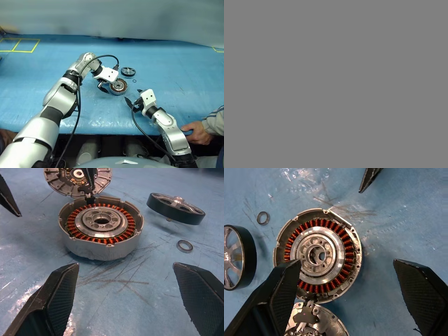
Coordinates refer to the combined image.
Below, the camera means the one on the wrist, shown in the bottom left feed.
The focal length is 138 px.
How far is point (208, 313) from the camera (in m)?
0.065
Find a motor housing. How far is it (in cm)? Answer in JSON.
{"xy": [101, 229], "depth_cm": 14.7}
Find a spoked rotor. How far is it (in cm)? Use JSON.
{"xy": [175, 209], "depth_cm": 17.2}
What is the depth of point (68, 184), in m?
0.181
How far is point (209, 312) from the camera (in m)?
0.064
